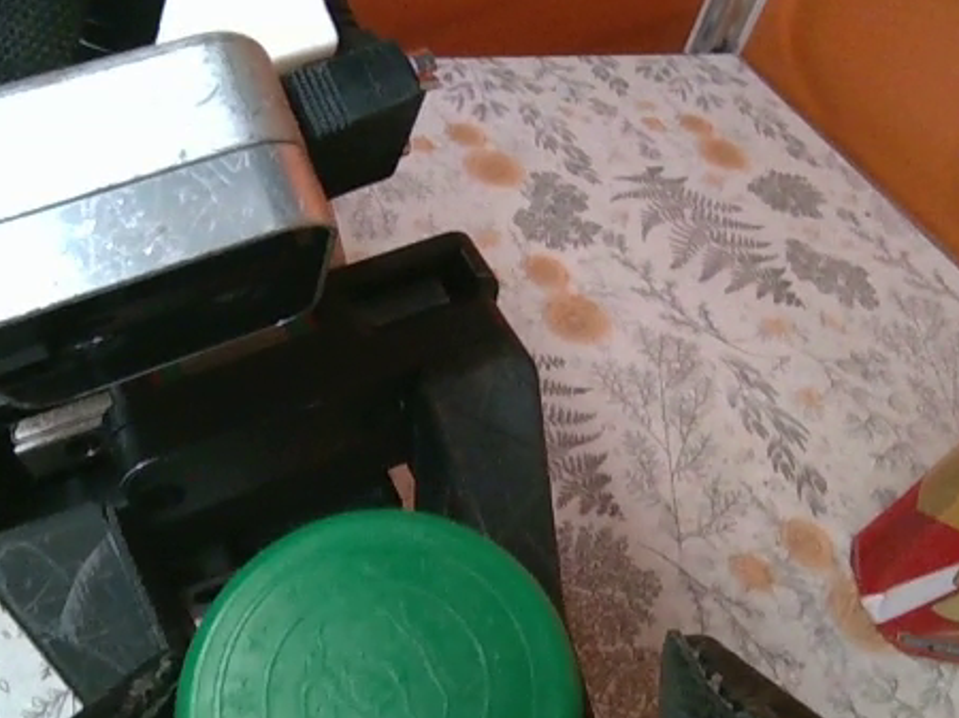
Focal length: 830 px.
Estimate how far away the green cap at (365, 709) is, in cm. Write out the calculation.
Physical size: about 3.8 cm
Edges: (177, 709), (580, 709)
Apparent size = 580 - 177 = 403 px
Distance from the camera = focal length * physical size / apparent size = 830 * 3.8 / 403 = 7.8 cm
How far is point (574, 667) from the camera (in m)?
0.081
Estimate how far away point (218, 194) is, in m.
0.080
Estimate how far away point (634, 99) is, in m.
0.672
